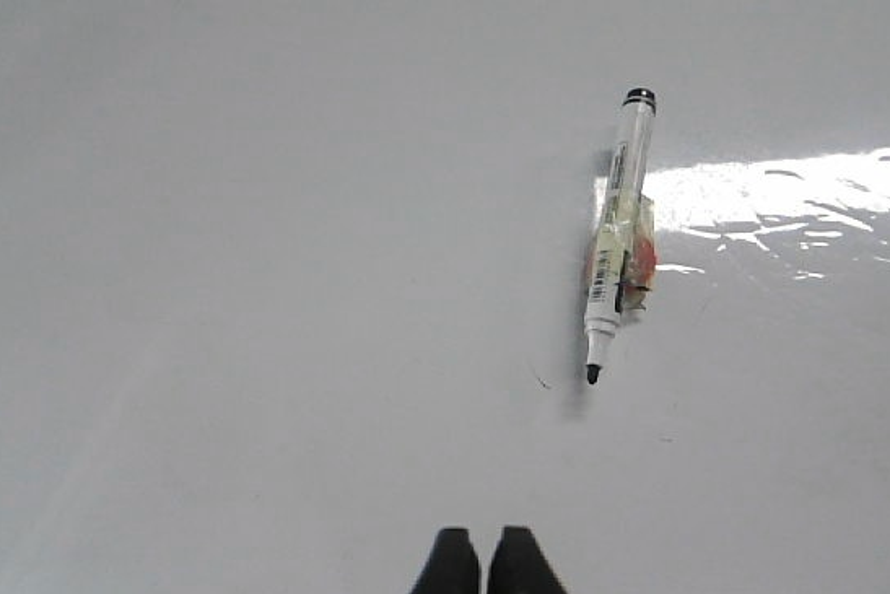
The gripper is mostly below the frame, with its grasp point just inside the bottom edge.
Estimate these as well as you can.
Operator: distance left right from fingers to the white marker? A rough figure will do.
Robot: Right by 6 cm
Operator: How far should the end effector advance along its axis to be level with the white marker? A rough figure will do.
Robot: 23 cm
